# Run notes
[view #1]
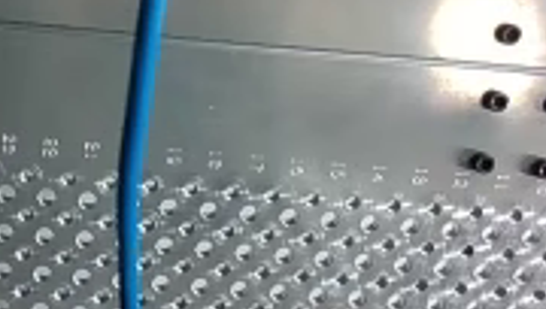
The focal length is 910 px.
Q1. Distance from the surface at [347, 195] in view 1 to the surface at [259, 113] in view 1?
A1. 60 mm

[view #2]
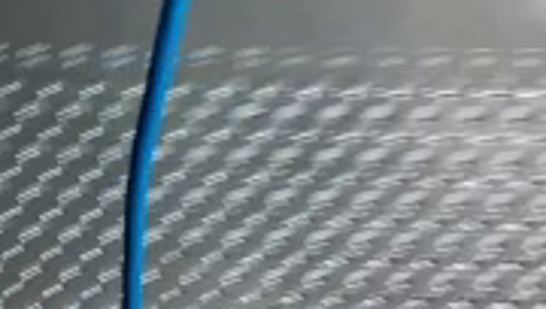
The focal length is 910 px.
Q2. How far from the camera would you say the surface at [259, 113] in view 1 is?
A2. 441 mm

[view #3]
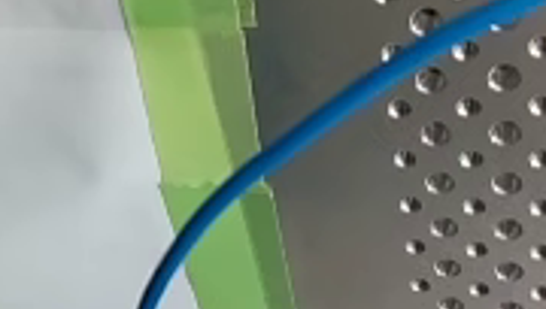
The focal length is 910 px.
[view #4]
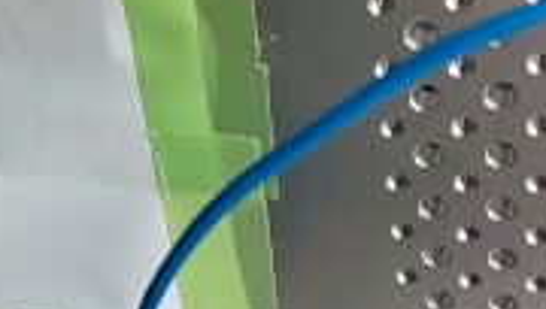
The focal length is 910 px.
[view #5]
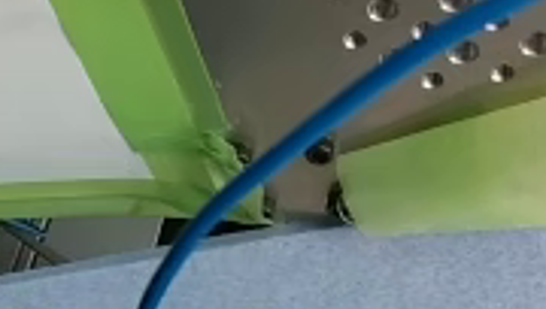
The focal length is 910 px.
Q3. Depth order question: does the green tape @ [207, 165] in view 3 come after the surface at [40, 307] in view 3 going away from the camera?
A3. no

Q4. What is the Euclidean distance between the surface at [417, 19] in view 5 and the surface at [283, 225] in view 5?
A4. 115 mm

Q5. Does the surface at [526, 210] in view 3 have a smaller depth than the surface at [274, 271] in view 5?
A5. yes

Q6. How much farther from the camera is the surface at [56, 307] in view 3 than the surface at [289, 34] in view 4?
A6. 142 mm

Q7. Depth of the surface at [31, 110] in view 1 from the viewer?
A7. 426 mm

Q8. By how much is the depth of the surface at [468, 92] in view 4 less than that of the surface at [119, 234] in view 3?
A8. 97 mm

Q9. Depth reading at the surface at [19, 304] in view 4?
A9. 395 mm

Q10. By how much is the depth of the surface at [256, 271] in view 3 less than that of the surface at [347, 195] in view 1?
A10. 95 mm

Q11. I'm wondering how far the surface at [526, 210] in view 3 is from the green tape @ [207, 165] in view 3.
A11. 107 mm

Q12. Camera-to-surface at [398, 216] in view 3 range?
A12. 324 mm

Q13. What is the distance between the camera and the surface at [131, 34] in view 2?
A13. 418 mm

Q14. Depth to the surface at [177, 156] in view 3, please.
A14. 331 mm

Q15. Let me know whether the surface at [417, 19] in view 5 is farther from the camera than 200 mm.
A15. yes

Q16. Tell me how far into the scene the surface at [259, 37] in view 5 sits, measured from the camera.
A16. 296 mm

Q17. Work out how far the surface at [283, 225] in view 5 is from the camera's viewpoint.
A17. 368 mm

